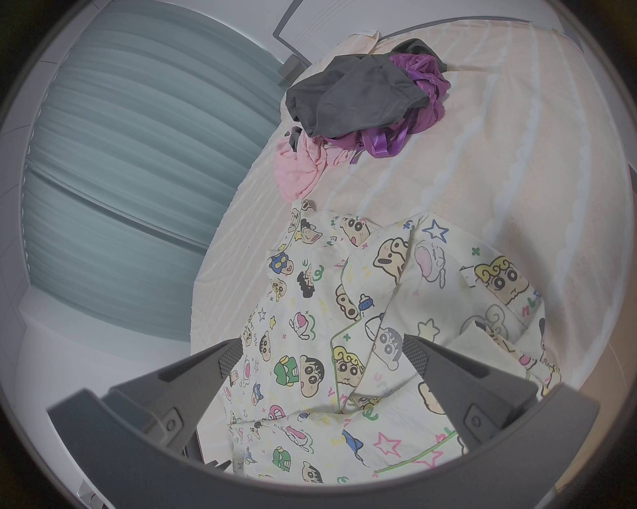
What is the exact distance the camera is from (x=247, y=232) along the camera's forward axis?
1.860 feet

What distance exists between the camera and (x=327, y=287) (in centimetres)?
21.3

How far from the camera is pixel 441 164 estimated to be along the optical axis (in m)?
0.165

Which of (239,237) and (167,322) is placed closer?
(239,237)

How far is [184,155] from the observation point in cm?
99.0

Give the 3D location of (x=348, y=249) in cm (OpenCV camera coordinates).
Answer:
(4.0, -0.7, 21.6)

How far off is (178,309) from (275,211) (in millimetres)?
1978

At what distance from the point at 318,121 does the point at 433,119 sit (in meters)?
0.182

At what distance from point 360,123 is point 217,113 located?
1402mm

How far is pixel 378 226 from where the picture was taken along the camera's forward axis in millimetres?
202

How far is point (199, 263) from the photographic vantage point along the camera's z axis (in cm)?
146.5

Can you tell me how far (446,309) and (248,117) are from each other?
1.602 m

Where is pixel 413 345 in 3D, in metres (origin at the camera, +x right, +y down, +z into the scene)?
(0.050, 0.048, 0.077)

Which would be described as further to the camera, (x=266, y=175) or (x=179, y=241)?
(x=179, y=241)

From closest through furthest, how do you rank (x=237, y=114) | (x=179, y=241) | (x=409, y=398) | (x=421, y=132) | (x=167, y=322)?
(x=409, y=398)
(x=421, y=132)
(x=237, y=114)
(x=179, y=241)
(x=167, y=322)

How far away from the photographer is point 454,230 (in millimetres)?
137

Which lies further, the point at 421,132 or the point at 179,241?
the point at 179,241

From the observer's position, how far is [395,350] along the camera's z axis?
0.138 metres

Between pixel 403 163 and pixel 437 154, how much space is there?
4.8 centimetres

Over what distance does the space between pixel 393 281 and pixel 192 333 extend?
1.194 meters

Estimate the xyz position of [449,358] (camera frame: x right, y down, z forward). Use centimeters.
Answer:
(5.2, 4.1, 5.1)

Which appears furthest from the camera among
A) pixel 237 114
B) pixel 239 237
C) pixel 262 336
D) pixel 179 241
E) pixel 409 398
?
pixel 179 241

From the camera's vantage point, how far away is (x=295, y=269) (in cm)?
28.7
